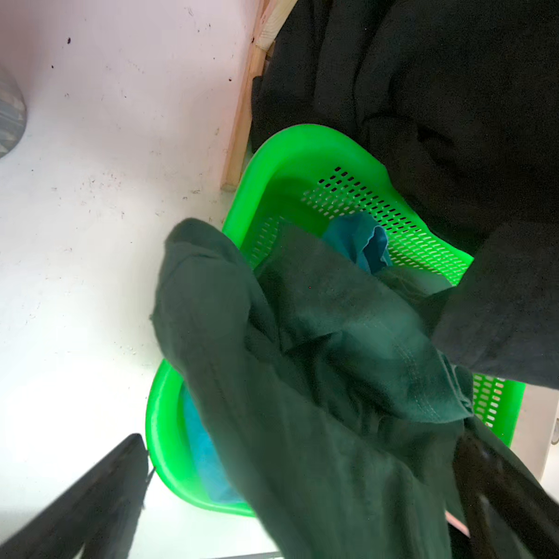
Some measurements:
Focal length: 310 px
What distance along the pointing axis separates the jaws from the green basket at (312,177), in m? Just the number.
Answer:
0.219
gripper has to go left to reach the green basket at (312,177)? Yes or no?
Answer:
No
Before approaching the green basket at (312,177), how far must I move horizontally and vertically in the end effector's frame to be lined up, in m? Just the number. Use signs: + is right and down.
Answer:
(0.013, -0.036)
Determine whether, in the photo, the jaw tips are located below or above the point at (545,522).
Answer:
Above
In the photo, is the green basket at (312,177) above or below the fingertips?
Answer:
Above
